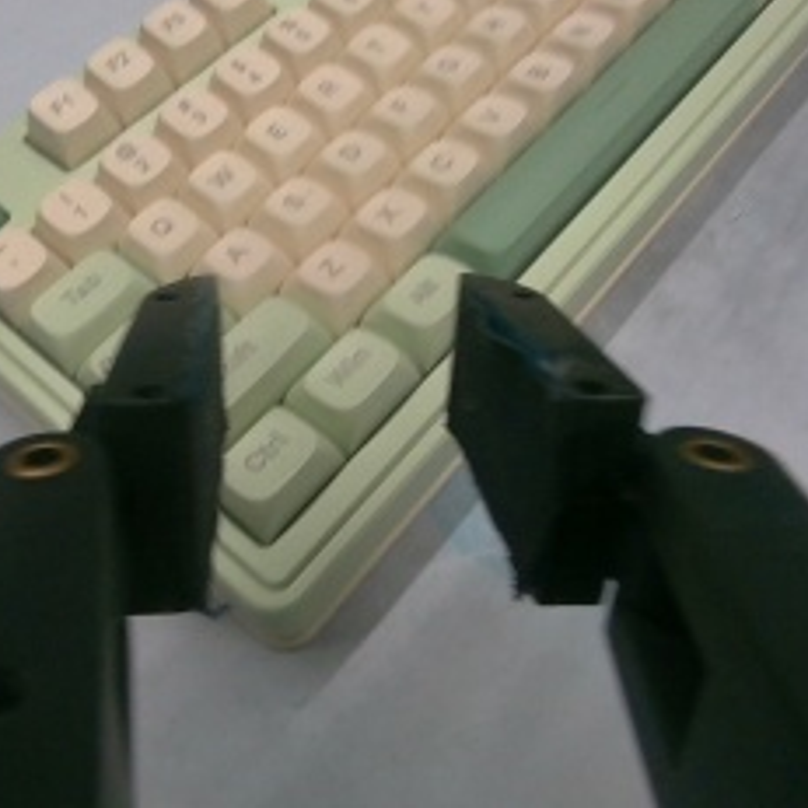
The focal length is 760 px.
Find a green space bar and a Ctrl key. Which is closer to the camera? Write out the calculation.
Green space bar: pixel (494, 239), depth ≈ 15.8 cm
Ctrl key: pixel (285, 459), depth ≈ 13.8 cm
Depths: 13.8 < 15.8
Closer: Ctrl key
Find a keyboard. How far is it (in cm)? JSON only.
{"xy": [351, 134], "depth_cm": 17.8}
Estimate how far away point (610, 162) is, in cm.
17.3
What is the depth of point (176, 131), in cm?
18.0
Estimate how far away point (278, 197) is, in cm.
17.1
